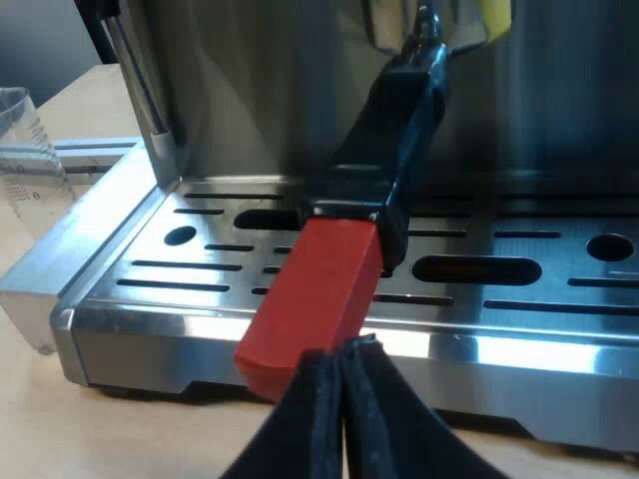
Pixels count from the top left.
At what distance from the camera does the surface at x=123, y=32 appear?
33.3 centimetres
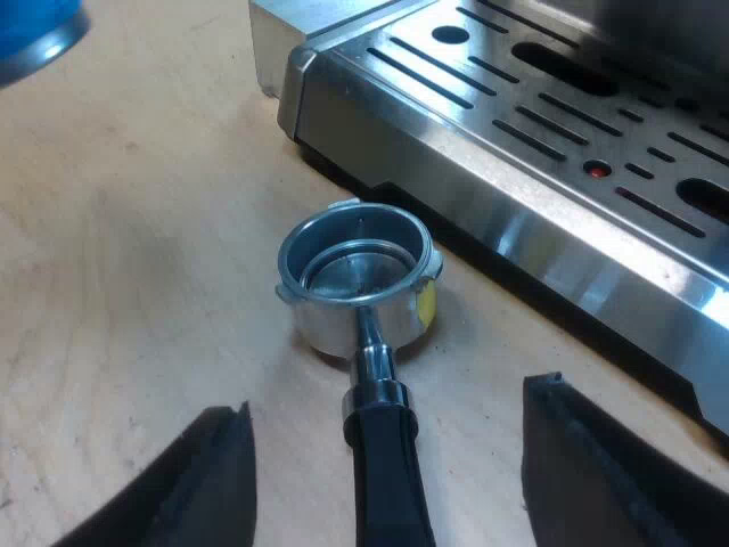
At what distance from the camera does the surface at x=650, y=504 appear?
7.9 centimetres
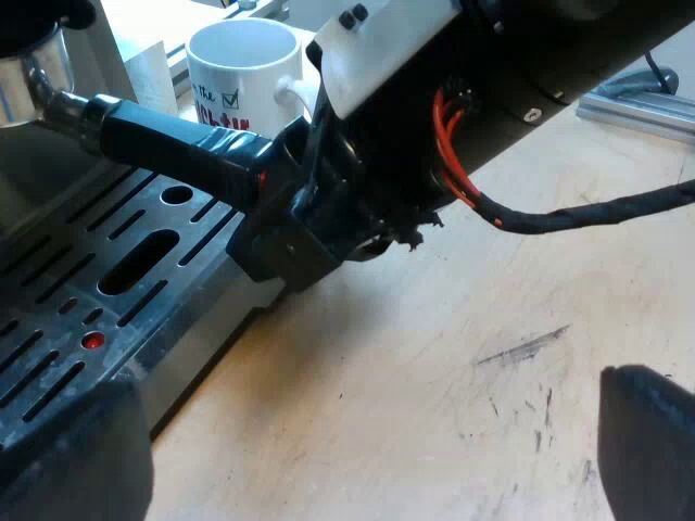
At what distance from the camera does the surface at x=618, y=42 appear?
19.2 centimetres
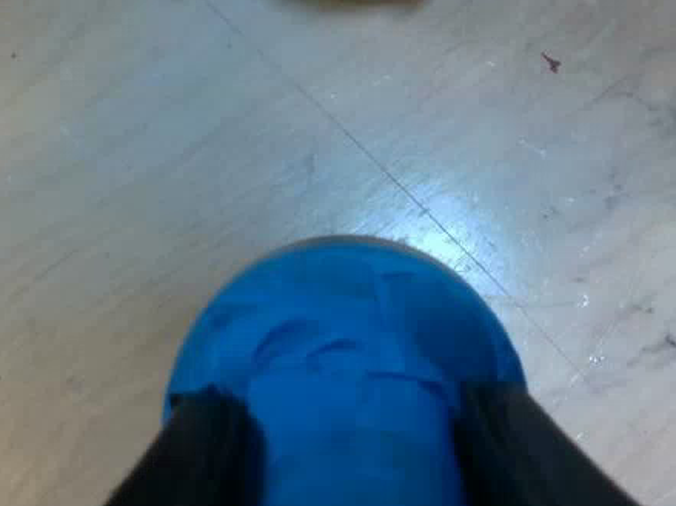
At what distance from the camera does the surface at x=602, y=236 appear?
25.6 centimetres
